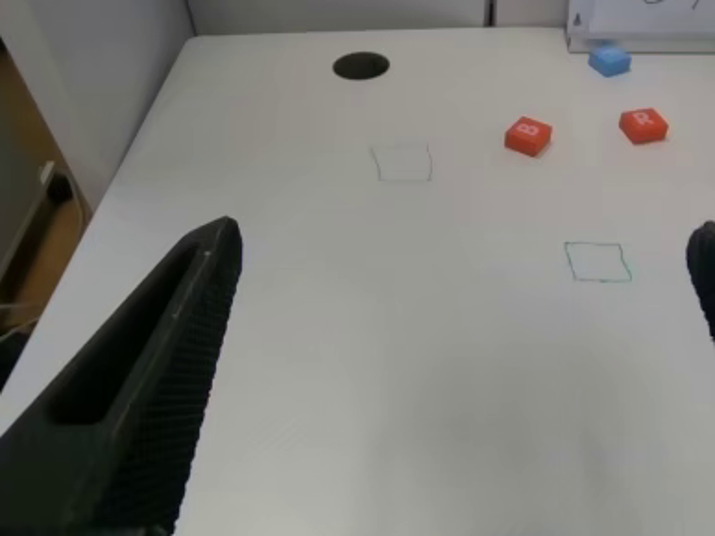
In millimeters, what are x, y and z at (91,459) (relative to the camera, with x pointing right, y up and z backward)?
(-31, -23, -73)

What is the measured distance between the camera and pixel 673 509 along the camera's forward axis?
28.7cm

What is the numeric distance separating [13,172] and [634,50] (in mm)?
1414

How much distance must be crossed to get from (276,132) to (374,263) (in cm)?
19.3

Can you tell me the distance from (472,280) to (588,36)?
0.36m

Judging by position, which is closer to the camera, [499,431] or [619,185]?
[499,431]

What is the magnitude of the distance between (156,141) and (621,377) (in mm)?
438

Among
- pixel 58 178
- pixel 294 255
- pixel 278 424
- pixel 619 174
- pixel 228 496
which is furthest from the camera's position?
pixel 58 178

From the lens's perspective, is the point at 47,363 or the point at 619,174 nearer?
the point at 47,363

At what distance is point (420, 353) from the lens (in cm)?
36.8

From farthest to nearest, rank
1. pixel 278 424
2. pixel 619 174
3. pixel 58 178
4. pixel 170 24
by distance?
pixel 58 178 → pixel 170 24 → pixel 619 174 → pixel 278 424

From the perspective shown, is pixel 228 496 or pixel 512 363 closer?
pixel 228 496

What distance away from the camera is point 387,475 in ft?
1.03

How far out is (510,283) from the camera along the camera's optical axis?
400 mm

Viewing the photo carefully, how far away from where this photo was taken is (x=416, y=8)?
0.66 metres

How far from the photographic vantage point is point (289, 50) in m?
0.66

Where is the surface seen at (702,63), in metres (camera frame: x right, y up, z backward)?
(0.356, 0.211, -0.577)

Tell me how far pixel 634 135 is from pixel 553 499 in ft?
1.09

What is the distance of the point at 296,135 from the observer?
54.3 cm

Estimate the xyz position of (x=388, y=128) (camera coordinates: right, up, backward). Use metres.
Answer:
(0.030, 0.126, -0.538)

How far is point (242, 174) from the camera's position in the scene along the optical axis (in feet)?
1.67

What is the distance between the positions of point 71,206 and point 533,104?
1461 millimetres

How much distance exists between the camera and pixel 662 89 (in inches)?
21.68
